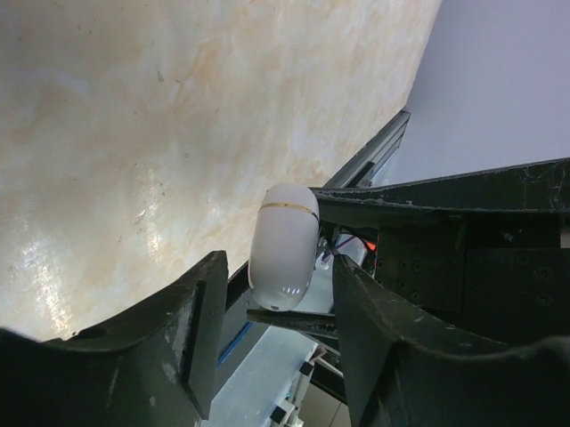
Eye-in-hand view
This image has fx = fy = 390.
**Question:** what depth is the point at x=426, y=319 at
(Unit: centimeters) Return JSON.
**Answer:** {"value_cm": 8.6}

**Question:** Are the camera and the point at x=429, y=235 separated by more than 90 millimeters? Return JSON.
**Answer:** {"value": true}

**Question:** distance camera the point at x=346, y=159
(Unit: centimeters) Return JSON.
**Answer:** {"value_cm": 48.0}

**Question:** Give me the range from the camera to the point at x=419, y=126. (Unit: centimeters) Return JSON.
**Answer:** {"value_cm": 77.0}

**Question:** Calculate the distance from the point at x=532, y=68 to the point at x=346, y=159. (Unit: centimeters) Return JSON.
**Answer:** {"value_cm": 39.8}

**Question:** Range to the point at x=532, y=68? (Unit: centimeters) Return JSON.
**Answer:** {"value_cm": 62.9}

